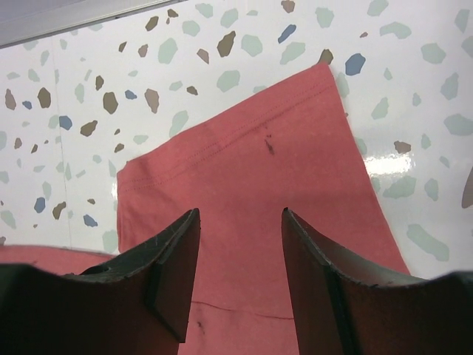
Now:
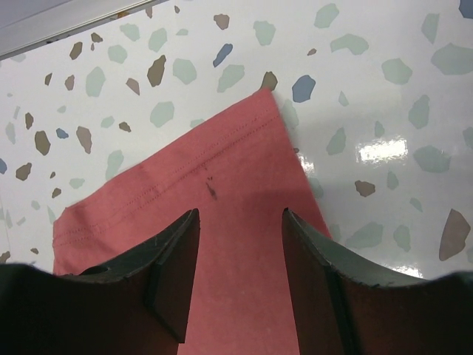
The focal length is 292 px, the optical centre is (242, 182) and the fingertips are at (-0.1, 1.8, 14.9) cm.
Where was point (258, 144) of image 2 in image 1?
[314, 108]
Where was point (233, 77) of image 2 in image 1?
[295, 52]
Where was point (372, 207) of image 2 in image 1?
[407, 163]
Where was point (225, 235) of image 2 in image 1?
[278, 185]
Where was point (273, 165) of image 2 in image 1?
[326, 126]
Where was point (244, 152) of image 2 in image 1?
[301, 114]
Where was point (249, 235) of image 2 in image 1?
[301, 186]
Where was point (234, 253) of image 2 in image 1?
[286, 201]
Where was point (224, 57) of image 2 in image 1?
[288, 35]
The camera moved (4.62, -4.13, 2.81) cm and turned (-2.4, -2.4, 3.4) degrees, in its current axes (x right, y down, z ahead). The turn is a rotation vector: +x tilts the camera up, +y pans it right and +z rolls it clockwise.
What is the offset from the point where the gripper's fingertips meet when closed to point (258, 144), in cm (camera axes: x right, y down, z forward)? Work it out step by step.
In image 1: (314, 108)
Lens distortion: small
Corrected for the turn = (314, 108) rotated by (2.4, 2.4, -3.4) degrees = (323, 89)
Disparity in x = 323 − 258 = 65 px
Pixels from centre = 323 − 242 = 81 px
Depth = (focal length × move right − pixels from centre × move ahead) / disparity = (292 × 4.62 − 81 × 2.81) / 65 = (1349.04 − 227.61) / 65 = 1121.43 / 65 = 17.3 cm
Right of the camera = (x − centre x) × depth / focal length = (258 − 242) × 17.3 / 292 = 0.9 cm
Down from the camera = (y − centre y) × depth / focal length = (144 − 182) × 17.3 / 292 = -2.3 cm
From the fingertips = (right, down, depth) − fingertips = (0.9, -2.3, 17.3) − (-0.1, 1.8, 14.9) = (1.0, -4.1, 2.4) cm
Would closing now pinch that exact spot? no
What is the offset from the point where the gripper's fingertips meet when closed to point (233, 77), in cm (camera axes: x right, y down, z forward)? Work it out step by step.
In image 1: (295, 52)
Lens distortion: small
Corrected for the turn = (295, 52) rotated by (2.4, 2.4, -3.4) degrees = (301, 33)
Disparity in x = 301 − 233 = 68 px
Pixels from centre = 301 − 242 = 59 px
Depth = (focal length × move right − pixels from centre × move ahead) / disparity = (292 × 4.62 − 59 × 2.81) / 68 = (1349.04 − 165.79) / 68 = 1183.25 / 68 = 17.4 cm
Right of the camera = (x − centre x) × depth / focal length = (233 − 242) × 17.4 / 292 = -0.5 cm
Down from the camera = (y − centre y) × depth / focal length = (77 − 182) × 17.4 / 292 = -6.3 cm
From the fingertips = (right, down, depth) − fingertips = (-0.5, -6.3, 17.4) − (-0.1, 1.8, 14.9) = (-0.4, -8.1, 2.5) cm
Would closing now pinch that exact spot? no
